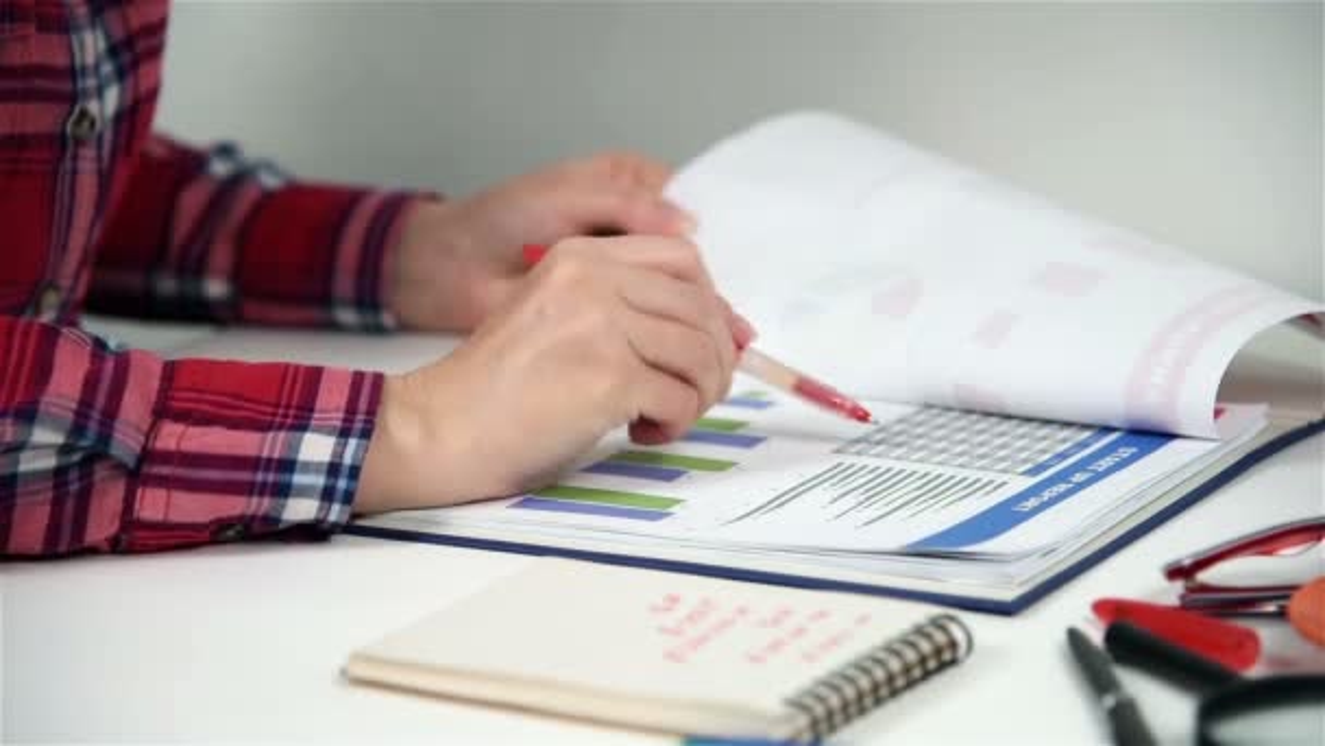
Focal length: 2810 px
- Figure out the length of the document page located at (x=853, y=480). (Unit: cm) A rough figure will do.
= 28
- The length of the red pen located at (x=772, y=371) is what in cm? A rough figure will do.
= 13
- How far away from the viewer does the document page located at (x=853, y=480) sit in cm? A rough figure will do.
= 90
